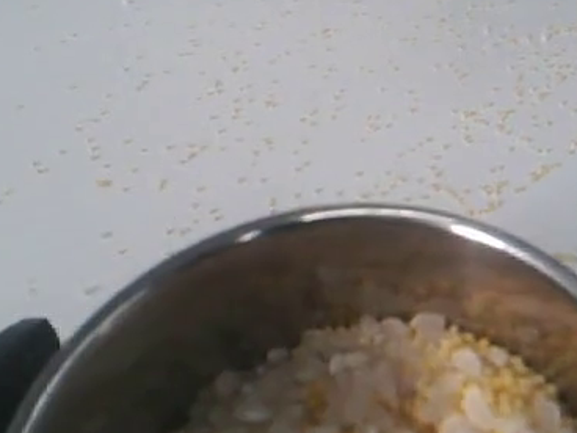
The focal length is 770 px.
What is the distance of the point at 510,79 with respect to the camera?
0.26 m

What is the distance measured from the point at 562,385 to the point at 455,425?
0.054 ft

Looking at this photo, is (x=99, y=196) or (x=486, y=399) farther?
(x=99, y=196)

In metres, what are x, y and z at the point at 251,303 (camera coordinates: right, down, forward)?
(-0.006, 0.013, 0.120)

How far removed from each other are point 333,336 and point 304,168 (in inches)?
4.58

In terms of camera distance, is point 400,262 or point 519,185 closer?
point 400,262

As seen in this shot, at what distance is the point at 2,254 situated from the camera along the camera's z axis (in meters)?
0.22

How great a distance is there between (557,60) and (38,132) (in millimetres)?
179

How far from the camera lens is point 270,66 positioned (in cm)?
28.3

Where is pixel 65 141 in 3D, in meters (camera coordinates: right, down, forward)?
(-0.073, -0.025, 0.260)

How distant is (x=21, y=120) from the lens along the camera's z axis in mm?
274

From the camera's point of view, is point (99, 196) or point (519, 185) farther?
point (99, 196)

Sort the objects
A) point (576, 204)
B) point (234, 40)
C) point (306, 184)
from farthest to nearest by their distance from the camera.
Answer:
point (234, 40)
point (306, 184)
point (576, 204)

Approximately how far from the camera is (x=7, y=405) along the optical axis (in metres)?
0.11

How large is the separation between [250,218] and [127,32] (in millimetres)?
134

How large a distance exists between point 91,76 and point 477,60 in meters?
0.14

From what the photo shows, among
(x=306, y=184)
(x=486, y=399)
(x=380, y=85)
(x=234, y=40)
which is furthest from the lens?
(x=234, y=40)

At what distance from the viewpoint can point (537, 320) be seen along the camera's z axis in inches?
4.30

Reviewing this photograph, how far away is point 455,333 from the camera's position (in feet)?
0.39

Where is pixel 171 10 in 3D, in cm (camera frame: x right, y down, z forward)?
(-4.9, -8.8, 32.8)

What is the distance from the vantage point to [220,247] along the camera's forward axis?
0.373ft

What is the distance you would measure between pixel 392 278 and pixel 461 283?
11 mm

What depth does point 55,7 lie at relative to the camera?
0.34 m
